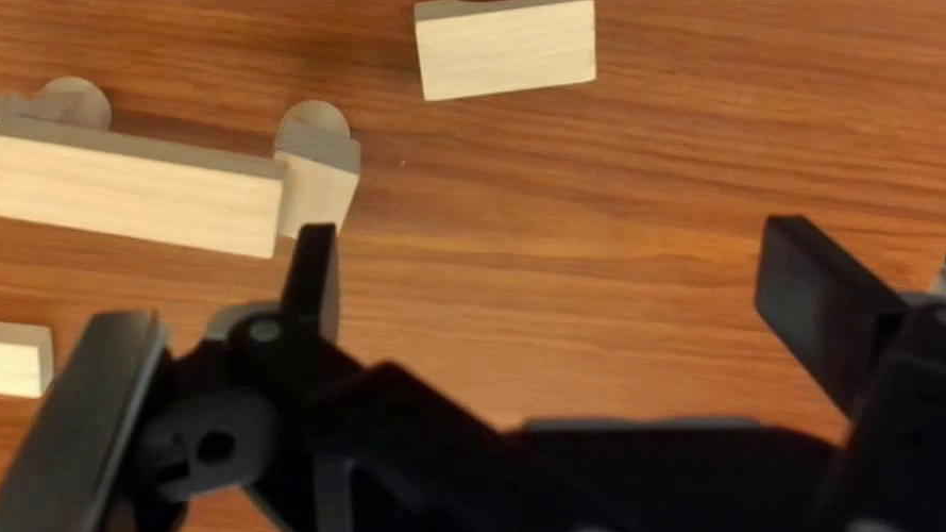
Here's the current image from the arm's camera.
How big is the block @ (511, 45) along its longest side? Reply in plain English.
It's 2.5 inches long.
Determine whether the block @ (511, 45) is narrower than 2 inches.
Yes
